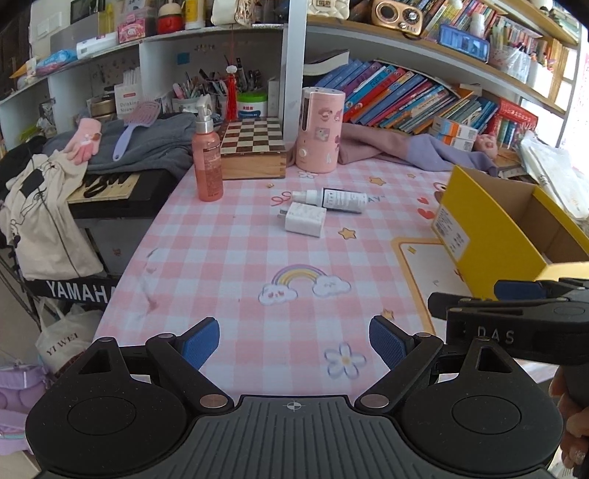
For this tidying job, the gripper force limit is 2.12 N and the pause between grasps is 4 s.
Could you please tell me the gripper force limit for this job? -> The gripper force limit is 2.12 N.
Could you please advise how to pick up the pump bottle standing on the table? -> Grip its body gently, keeping it upright
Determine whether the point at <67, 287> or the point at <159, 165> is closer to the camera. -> the point at <159, 165>
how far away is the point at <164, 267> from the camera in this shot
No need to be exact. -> 32 centimeters
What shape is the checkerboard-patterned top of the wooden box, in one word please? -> Square
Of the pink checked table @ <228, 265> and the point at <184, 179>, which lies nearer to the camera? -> the pink checked table @ <228, 265>
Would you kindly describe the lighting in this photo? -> Bright, with strong light from the right
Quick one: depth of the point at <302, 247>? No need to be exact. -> 36 centimeters
